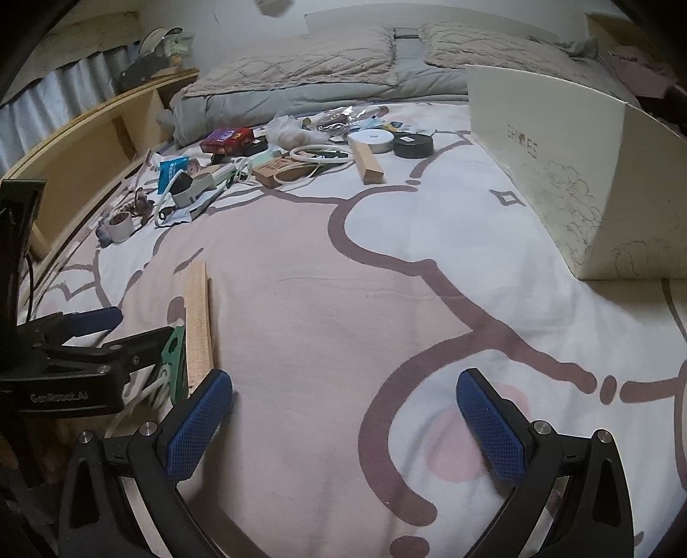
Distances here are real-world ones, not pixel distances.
- the spot at <529, 404> to the spot at <239, 182> straight line: 365 mm
- the spot at <232, 180> camera depth: 312 mm
- the spot at <490, 252> distance to camera: 145 mm
- the spot at <490, 252>–the spot at <207, 503> distance: 200 mm
